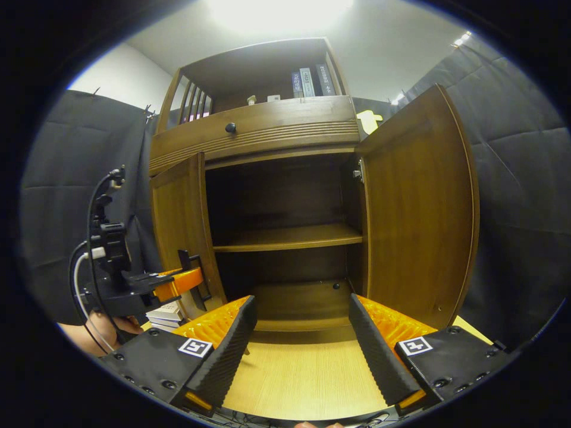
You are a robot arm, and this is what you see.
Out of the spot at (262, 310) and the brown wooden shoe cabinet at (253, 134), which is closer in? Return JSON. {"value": "brown wooden shoe cabinet at (253, 134)"}
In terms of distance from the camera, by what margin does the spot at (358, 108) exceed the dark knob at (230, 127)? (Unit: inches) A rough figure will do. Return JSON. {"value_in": 28}
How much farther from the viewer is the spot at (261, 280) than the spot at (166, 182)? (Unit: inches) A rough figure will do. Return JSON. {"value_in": 17}
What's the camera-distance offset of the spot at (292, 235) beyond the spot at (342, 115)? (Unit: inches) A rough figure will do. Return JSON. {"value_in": 6}
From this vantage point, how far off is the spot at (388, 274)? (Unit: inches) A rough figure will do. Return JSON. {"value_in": 12}
